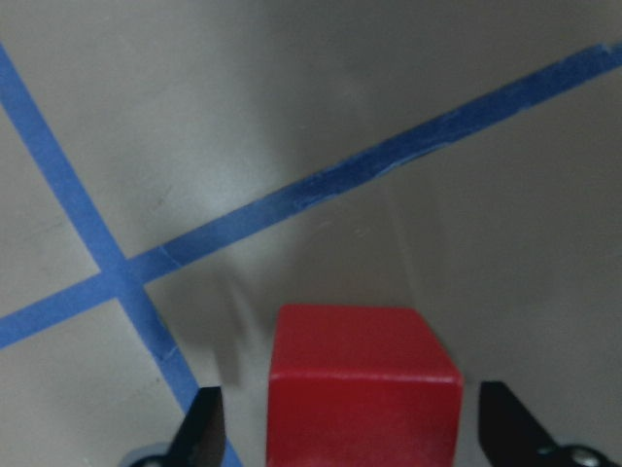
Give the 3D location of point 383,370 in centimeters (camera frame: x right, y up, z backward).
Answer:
(1.8, -3.4, -11.5)

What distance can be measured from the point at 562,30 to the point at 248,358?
150 mm

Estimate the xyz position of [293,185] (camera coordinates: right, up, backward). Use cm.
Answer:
(-0.6, 1.7, -14.9)

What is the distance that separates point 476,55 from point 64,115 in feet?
0.431

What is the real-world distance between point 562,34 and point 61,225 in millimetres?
173

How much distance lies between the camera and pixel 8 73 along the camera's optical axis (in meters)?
0.139

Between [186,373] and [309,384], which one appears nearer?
[309,384]

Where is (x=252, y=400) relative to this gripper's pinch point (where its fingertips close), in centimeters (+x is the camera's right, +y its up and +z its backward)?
(-3.5, -0.3, -0.5)

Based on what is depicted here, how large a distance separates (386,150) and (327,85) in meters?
0.028

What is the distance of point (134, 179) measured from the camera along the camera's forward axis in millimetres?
147

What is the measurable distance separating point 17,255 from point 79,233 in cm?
2.3

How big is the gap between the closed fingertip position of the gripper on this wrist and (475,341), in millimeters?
50

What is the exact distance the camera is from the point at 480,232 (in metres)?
0.154

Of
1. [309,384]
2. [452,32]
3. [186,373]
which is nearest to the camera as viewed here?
[309,384]

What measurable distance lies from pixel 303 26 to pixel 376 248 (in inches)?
2.94

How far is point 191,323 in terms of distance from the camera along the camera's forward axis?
15.8 cm

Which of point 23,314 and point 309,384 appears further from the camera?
point 23,314

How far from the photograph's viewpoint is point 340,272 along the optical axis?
6.14 inches

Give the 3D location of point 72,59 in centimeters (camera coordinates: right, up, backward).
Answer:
(-7.4, 5.4, -13.8)

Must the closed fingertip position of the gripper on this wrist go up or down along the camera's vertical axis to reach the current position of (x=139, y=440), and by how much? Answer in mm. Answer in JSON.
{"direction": "down", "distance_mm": 19}

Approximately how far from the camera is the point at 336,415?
0.114 metres

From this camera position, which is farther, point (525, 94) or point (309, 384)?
point (525, 94)

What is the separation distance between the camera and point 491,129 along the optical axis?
14.7 cm

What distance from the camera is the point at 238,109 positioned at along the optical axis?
143 millimetres

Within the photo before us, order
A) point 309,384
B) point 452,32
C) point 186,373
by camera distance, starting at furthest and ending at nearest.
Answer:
point 186,373, point 452,32, point 309,384

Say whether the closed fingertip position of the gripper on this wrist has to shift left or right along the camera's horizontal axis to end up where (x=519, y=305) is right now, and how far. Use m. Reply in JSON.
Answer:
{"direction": "right", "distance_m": 0.061}

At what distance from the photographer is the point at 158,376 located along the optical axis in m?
0.162
